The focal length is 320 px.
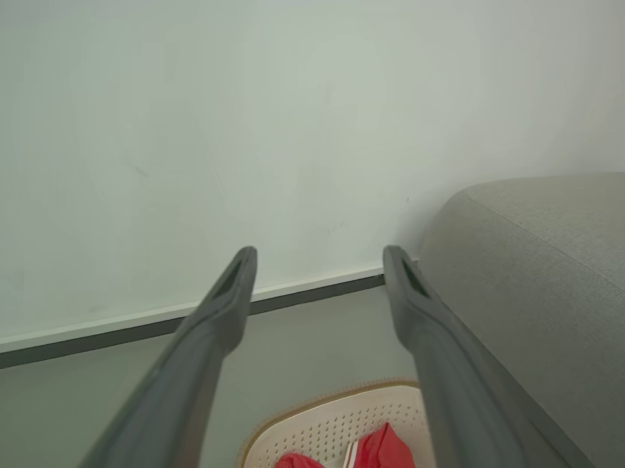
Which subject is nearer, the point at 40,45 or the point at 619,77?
the point at 40,45

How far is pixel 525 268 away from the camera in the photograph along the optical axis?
0.48m

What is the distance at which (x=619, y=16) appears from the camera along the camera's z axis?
27.55 inches

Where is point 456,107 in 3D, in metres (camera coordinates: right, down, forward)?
(0.297, -0.262, 0.654)

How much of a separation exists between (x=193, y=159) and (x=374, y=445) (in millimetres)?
521

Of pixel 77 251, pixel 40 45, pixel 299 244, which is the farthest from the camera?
pixel 299 244

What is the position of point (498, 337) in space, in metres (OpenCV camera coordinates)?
(0.320, 0.177, 0.525)

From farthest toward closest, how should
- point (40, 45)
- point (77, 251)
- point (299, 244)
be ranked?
point (299, 244)
point (77, 251)
point (40, 45)

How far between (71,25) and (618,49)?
3.734 feet

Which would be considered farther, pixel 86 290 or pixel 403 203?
pixel 403 203

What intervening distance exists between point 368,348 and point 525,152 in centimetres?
63.7

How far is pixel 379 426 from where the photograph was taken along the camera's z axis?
48.0 centimetres

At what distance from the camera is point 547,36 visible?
0.66 m

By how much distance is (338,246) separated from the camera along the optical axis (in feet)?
2.32

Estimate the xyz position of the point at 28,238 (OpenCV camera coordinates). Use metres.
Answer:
(-0.421, 0.006, 0.457)

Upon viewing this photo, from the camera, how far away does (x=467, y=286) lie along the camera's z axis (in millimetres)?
579

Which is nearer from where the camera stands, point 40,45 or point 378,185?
point 40,45

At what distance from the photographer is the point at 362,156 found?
62.3cm

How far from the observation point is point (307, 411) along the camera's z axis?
0.42 m

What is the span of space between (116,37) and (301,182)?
0.34 metres

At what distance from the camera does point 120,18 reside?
39.3 centimetres

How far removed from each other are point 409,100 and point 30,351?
82.5 cm

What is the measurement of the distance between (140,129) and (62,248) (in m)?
0.23
